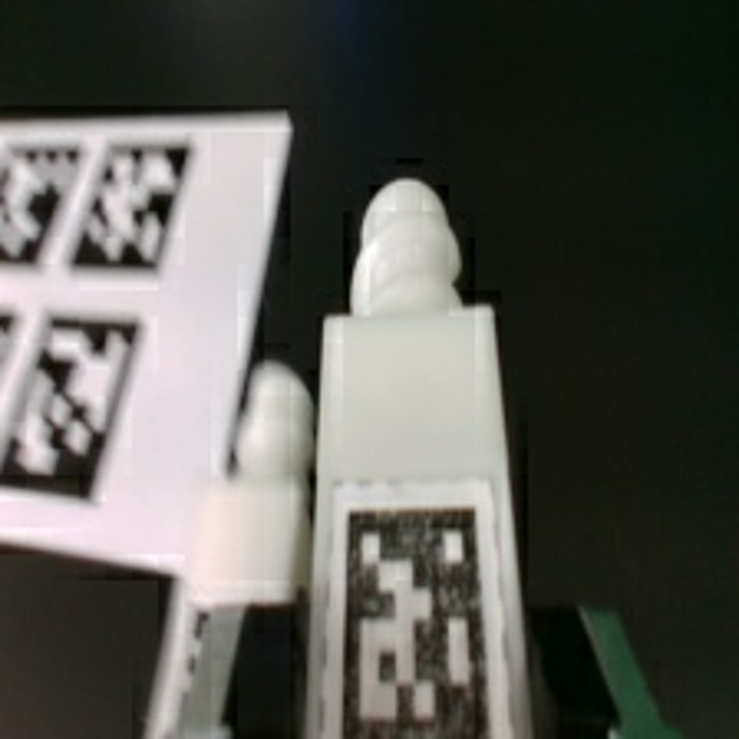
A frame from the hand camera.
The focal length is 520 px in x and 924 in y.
### the spot at pixel (651,496) or the spot at pixel (64,394) nearer to camera
the spot at pixel (651,496)

### What is the distance between the camera and the spot at pixel (143,635)?
roughly 16.0 centimeters

### From the viewpoint of this shot, is the spot at pixel (298,37) under 34 centimeters away? Yes or no?
yes

### distance camera the spot at pixel (450,212)
roughly 20.2 centimeters

### How far back from the lens is the spot at pixel (559,377)?
roughly 17.1 centimeters

